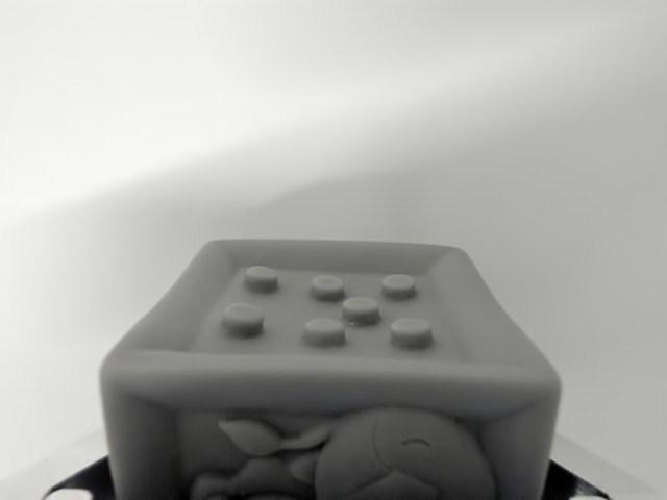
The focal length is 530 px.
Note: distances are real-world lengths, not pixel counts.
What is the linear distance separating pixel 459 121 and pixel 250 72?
0.05 meters

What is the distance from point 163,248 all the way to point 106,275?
0.02 meters

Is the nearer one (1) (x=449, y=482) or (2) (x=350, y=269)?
(1) (x=449, y=482)

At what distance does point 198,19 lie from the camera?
11.7 cm

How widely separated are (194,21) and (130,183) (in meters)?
0.04

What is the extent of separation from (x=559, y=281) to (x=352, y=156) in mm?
62

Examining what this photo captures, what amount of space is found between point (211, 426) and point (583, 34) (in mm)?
112

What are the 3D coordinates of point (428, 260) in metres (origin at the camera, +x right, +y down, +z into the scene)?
(0.017, 0.002, 0.104)

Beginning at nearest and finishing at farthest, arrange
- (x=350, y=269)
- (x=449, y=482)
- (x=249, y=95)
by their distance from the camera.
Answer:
(x=449, y=482)
(x=350, y=269)
(x=249, y=95)

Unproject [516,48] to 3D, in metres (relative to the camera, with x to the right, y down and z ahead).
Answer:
(0.039, -0.046, 0.119)

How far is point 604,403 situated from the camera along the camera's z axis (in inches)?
5.72

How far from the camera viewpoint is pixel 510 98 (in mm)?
122

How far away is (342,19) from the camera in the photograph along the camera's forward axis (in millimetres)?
117

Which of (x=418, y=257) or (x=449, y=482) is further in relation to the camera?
(x=418, y=257)

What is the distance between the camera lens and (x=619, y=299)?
0.448 ft

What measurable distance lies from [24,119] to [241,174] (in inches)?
2.00

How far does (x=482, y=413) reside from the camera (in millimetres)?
68

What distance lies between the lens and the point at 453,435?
6.8 cm

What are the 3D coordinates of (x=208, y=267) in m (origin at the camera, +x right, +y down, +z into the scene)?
(-0.024, 0.003, 0.096)

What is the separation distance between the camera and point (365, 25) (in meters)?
0.12

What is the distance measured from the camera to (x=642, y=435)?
14.8 cm

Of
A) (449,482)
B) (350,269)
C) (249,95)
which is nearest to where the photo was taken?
(449,482)
